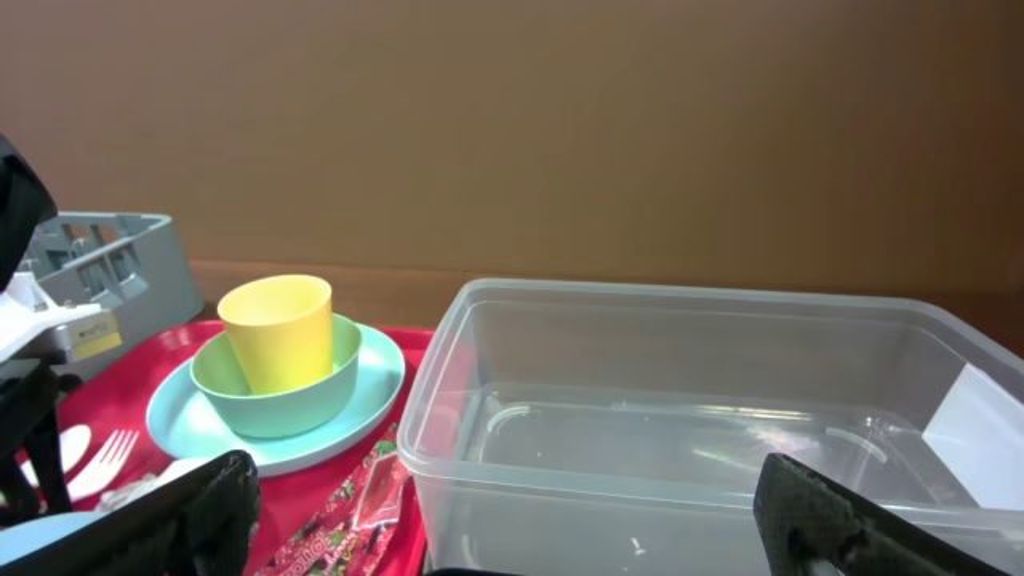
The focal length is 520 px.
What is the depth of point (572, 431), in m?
0.367
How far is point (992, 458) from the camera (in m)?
0.276
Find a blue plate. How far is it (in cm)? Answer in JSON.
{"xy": [189, 432], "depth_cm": 36.2}
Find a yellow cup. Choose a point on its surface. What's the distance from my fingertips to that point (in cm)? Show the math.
Where the fingertips would meet: at (506, 477), depth ≈ 9.5 cm
Yellow cup: at (264, 328), depth ≈ 33.1 cm
Ahead = object depth - fingertip depth = 33.1 - 9.5 = 23.6 cm
Right of the fingertips ≈ -15.5 cm
Down from the fingertips ≈ -0.8 cm
Distance = √(ahead² + right² + down²) = √(23.6² + (-15.5)² + (-0.8)²) = 28.2 cm
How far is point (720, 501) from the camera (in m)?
0.197
